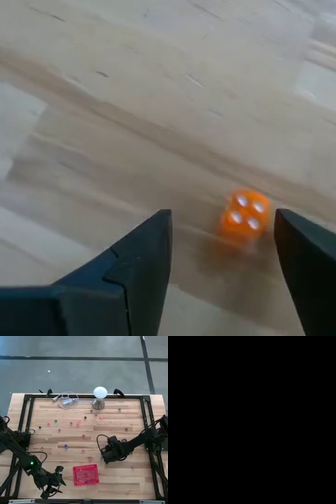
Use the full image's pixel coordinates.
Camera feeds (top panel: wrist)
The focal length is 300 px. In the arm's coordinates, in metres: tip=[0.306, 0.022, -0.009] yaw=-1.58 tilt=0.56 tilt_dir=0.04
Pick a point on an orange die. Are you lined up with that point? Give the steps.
Orange die: pixel (244, 217)
Where the gripper would land: (228, 219)
Offset right in the picture ≈ 0.006 m
Offset up in the picture ≈ 0.001 m
Picture right, in the arm's axes = (cos(yaw), sin(yaw)) = (cos(-1.58), sin(-1.58)) = (-0.009, -1.000)
Picture up, in the arm's axes = (-sin(yaw), cos(yaw)) = (1.000, -0.009)
Move = offset right · picture right + offset up · picture up = 0.006 · (-0.009, -1.000) + 0.001 · (1.000, -0.009) = (0.001, -0.006) m
Target = tip + move = (0.306, 0.022) + (0.001, -0.006) = (0.307, 0.016) m
Distance to move = √(0.001² + (-0.006)²) = 0.006 m
Lined up (within 0.02 m)? 0.006 < 0.02, so yes
